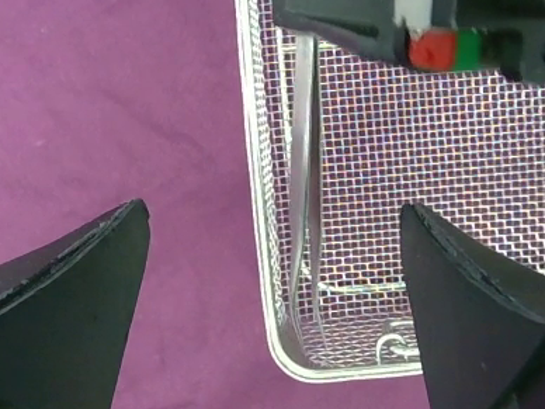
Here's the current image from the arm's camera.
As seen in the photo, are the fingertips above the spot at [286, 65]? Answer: no
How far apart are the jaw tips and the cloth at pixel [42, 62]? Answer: 0.252 metres
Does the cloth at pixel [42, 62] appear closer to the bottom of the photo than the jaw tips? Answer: no
